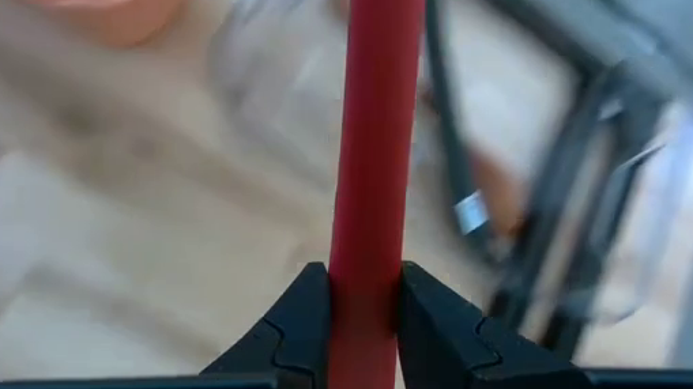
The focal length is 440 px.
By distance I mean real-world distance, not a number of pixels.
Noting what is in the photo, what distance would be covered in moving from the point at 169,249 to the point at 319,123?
0.414ft

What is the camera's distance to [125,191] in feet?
0.845

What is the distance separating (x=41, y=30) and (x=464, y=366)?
0.975 feet

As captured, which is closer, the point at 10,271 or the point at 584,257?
the point at 10,271

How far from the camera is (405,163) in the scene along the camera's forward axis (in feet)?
0.303

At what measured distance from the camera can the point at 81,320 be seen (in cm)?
24.1

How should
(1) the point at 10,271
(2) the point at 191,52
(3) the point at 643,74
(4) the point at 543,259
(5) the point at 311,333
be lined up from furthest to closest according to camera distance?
1. (3) the point at 643,74
2. (4) the point at 543,259
3. (2) the point at 191,52
4. (1) the point at 10,271
5. (5) the point at 311,333

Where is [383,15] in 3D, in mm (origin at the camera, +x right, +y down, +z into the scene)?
(7, -34, 87)

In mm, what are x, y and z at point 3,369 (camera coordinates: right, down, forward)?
(-185, 94, 226)

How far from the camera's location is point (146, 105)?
10.53 inches

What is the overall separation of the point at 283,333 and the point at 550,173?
33.9 cm

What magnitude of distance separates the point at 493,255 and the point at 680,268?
19.0cm

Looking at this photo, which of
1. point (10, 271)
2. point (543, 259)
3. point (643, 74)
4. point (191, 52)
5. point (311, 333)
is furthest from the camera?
point (643, 74)

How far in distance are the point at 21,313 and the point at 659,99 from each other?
48.8 centimetres

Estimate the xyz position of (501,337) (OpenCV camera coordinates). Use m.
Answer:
(0.024, 0.023, 0.070)

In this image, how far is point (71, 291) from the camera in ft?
0.792

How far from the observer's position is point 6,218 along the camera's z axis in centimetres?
23.5

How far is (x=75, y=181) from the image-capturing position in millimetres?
249

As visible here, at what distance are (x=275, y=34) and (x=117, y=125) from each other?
0.117 m

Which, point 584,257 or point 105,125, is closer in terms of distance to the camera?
point 105,125

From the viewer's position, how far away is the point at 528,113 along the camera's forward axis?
36.1 centimetres

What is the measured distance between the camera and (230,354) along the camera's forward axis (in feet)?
0.203

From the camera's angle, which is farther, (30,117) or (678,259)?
(678,259)
